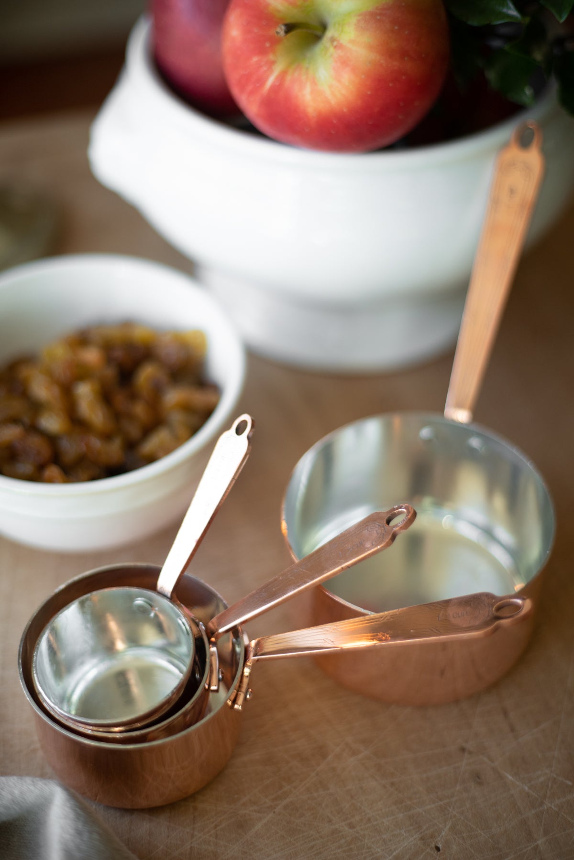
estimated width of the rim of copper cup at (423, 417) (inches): 3.4
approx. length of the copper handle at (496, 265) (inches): 4.1
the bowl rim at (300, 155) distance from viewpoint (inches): 15.7
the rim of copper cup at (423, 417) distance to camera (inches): 15.9
